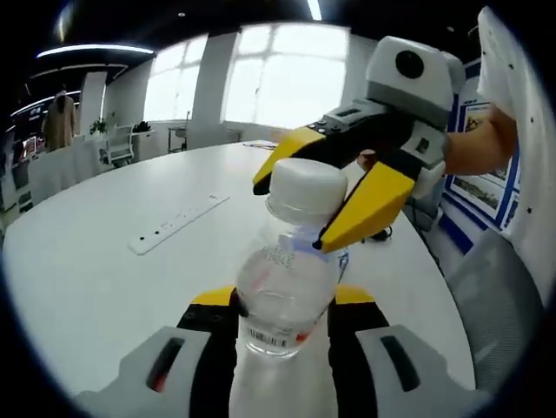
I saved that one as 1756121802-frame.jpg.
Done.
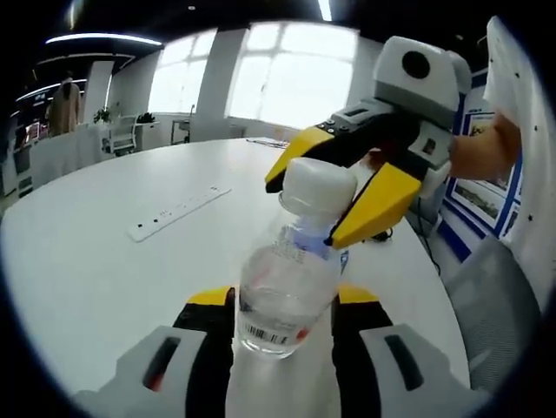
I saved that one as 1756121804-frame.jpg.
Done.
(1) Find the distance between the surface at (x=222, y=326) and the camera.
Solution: Roughly 6 cm.
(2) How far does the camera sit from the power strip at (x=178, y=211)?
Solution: Roughly 32 cm.
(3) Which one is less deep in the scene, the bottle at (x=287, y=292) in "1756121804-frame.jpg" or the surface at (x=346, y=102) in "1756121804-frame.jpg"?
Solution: The bottle at (x=287, y=292) in "1756121804-frame.jpg".
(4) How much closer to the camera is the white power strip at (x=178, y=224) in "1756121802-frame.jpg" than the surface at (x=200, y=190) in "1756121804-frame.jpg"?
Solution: 11 cm.
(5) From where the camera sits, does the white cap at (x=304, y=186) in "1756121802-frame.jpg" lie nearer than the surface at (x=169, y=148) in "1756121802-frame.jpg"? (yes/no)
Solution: Yes.
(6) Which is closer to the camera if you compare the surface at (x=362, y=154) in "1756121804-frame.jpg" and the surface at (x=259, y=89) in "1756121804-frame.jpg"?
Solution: The surface at (x=362, y=154) in "1756121804-frame.jpg".
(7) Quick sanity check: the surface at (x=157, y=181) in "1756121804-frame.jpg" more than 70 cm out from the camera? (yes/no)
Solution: No.
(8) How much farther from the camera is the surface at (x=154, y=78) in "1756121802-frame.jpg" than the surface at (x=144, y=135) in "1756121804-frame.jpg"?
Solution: 34 cm.
